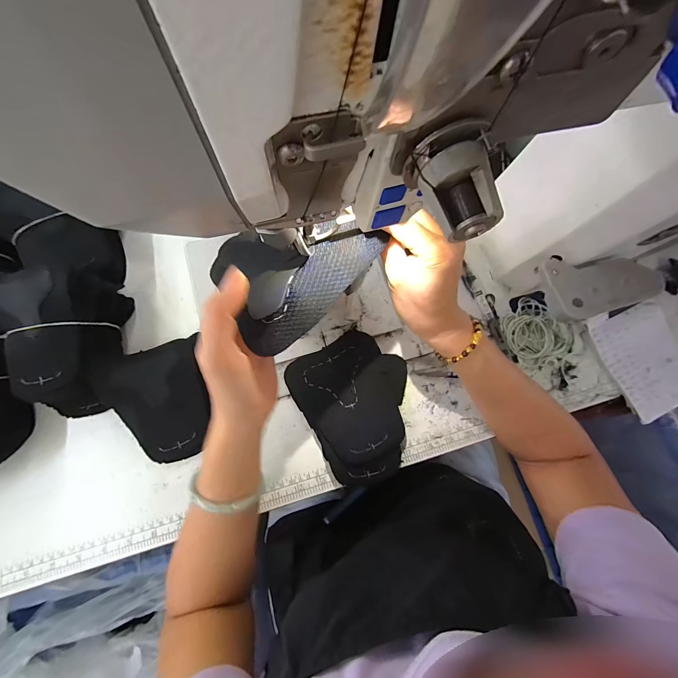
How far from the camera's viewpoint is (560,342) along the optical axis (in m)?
0.411

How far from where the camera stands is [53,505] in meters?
0.353

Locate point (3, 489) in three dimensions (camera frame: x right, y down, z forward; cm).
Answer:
(-36.0, 16.2, 34.9)

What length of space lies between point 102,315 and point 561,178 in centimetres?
50.1

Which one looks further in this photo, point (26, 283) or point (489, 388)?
point (26, 283)

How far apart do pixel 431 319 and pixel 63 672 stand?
0.765 m

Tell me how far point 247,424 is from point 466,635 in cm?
18.7

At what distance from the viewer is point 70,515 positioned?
35.0cm

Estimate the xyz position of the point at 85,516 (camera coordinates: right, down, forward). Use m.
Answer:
(-0.273, 0.192, 0.350)

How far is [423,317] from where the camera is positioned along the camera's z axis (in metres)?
0.266

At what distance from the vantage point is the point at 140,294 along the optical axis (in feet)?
1.414

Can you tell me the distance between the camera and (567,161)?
0.985 ft

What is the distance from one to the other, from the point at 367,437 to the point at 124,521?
279 mm

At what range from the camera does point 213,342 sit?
205mm

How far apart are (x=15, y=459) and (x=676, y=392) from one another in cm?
75.2

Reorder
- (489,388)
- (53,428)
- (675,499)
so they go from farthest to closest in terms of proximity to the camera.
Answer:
(675,499)
(53,428)
(489,388)

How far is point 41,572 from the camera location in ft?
1.087

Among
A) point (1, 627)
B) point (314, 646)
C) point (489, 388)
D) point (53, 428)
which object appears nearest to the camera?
point (314, 646)

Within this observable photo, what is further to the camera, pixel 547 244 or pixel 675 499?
pixel 675 499

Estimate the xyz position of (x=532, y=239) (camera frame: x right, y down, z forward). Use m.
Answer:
(0.217, -0.112, 0.366)

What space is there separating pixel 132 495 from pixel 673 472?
79.2cm

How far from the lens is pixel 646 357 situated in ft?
1.317

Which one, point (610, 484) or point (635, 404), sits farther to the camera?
point (635, 404)
